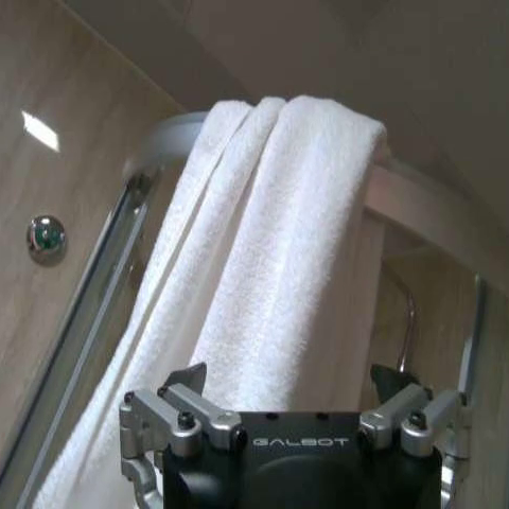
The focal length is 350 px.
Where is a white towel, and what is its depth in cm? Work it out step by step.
Position in the image: (260, 283)
Edges: (142, 285), (360, 383)
Size in pixels = sqrt((360 - 142)^2 + (383 - 285)^2) = 239 px
Physical size ≈ 22.5 cm
Depth = focal length * physical size / size in pixels = 350 * 22.5 / 239 = 32.9 cm
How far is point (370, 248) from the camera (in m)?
0.391
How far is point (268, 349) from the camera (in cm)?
30.4
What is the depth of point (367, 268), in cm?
38.5
